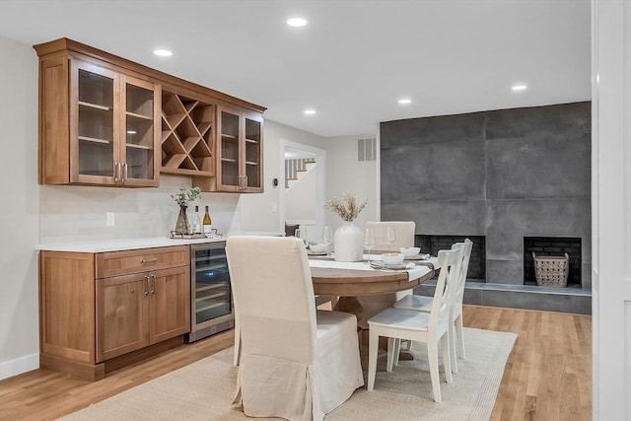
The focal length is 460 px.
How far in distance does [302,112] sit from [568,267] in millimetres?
3676

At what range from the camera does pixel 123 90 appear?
359 cm

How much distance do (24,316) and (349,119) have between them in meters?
4.29

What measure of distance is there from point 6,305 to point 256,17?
2.57 metres

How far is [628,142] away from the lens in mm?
1510

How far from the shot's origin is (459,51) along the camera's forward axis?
136 inches

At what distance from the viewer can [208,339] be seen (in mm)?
4020

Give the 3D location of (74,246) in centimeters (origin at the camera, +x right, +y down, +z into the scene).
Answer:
(-171, 26, 325)

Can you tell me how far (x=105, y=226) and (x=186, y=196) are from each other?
31.3 inches

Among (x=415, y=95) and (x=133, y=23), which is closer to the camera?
(x=133, y=23)

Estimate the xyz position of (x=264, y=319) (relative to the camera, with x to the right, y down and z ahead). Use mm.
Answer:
(-266, 574, 2400)

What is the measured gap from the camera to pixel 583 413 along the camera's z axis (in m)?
2.52

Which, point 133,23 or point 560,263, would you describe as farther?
point 560,263

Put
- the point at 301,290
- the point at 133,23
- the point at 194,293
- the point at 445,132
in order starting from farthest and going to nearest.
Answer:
1. the point at 445,132
2. the point at 194,293
3. the point at 133,23
4. the point at 301,290

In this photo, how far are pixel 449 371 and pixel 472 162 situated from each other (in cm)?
344

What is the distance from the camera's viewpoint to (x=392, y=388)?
9.34 ft

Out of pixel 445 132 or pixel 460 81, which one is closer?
pixel 460 81

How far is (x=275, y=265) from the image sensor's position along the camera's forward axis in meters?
2.28

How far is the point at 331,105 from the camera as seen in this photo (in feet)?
17.1

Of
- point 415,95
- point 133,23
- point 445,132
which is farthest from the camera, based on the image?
point 445,132

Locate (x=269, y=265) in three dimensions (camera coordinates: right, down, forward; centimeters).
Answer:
(-23, 28, 229)

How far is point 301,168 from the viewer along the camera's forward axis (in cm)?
948

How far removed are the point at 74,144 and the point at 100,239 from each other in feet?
2.89
